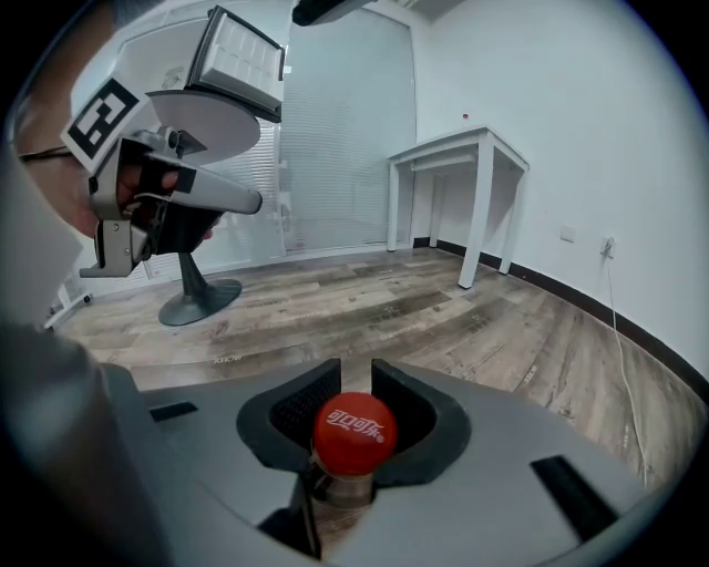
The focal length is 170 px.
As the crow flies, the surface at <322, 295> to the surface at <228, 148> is 827 mm.
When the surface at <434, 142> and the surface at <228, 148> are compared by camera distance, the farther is the surface at <434, 142>.
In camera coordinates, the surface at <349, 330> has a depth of 495 mm.
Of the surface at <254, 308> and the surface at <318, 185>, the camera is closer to the surface at <254, 308>.
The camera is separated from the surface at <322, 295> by 693 mm.
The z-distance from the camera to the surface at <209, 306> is 552 mm.
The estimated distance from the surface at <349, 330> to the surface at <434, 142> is 990 mm.
